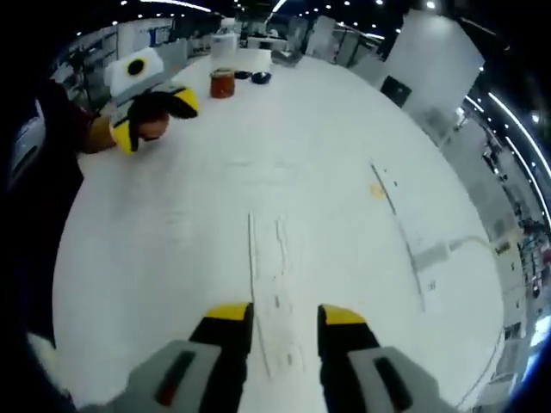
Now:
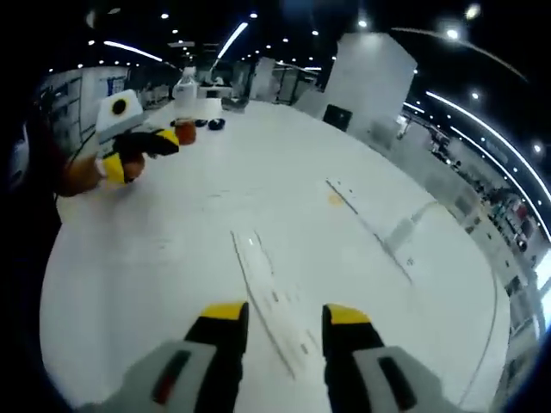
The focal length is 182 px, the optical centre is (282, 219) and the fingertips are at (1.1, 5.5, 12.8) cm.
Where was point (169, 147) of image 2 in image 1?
[187, 111]
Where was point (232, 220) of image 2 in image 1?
[256, 197]
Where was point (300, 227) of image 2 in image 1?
[330, 219]
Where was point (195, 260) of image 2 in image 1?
[207, 241]
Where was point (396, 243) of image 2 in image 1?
[424, 262]
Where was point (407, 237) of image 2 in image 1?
[438, 262]
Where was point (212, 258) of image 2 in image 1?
[224, 241]
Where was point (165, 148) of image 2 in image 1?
[184, 111]
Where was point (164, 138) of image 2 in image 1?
[181, 101]
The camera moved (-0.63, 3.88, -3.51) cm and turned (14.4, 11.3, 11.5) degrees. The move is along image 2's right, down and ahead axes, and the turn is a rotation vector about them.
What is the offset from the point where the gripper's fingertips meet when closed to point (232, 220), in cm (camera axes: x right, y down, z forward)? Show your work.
In image 1: (256, 197)
Lens distortion: small
Corrected for the turn = (256, 197) rotated by (-14.4, -11.3, -11.5) degrees = (218, 253)
Shift in y = 253 − 220 = 33 px
Pixels from centre = 253 − 219 = 34 px
Depth = (focal length × move down − pixels from centre × move ahead) ÷ shift = (182 × 3.88 − 34 × (-3.51)) ÷ 33 = (706.16 − (-119.34)) ÷ 33 = 825.5 ÷ 33 = 25.0 cm
Right of the camera = (x − centre x) × depth ÷ focal length = (232 − 282) × 25.0 ÷ 182 = -6.9 cm
Down from the camera = (y − centre y) × depth ÷ focal length = (220 − 219) × 25.0 ÷ 182 = 0.1 cm
Offset = (right, down, depth) − fingertips = (-6.9, 0.1, 25.0) − (1.1, 5.5, 12.8) = (-8.0, -5.4, 12.2) cm
Between the fingers? no
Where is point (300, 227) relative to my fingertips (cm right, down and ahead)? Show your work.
In image 1: (330, 219)
Lens distortion: small
Corrected for the turn = (330, 219) rotated by (-14.4, -11.3, -11.5) degrees = (298, 259)
Shift in y = 259 − 227 = 32 px
Pixels from centre = 259 − 219 = 40 px
Depth = (focal length × move down − pixels from centre × move ahead) ÷ shift = (182 × 3.88 − 40 × (-3.51)) ÷ 32 = (706.16 − (-140.4)) ÷ 32 = 846.56 ÷ 32 = 26.5 cm
Right of the camera = (x − centre x) × depth ÷ focal length = (300 − 282) × 26.5 ÷ 182 = 2.6 cm
Down from the camera = (y − centre y) × depth ÷ focal length = (227 − 219) × 26.5 ÷ 182 = 1.2 cm
Offset = (right, down, depth) − fingertips = (2.6, 1.2, 26.5) − (1.1, 5.5, 12.8) = (1.5, -4.3, 13.7) cm
Between the fingers? no
